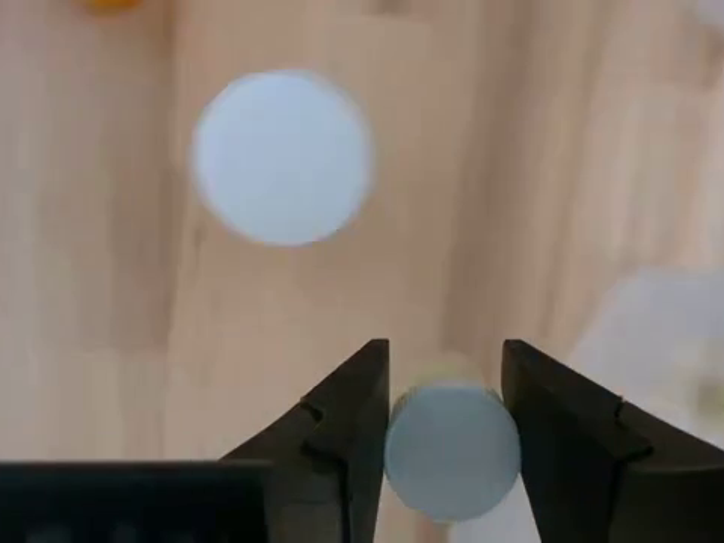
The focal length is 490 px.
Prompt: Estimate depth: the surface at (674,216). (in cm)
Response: 21.9

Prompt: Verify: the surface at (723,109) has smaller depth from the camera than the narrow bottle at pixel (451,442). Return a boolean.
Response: false

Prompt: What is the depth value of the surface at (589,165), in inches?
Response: 8.2

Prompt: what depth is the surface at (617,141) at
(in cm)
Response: 20.8

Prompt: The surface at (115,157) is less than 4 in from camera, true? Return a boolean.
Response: false

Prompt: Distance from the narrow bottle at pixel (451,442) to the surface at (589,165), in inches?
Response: 6.5

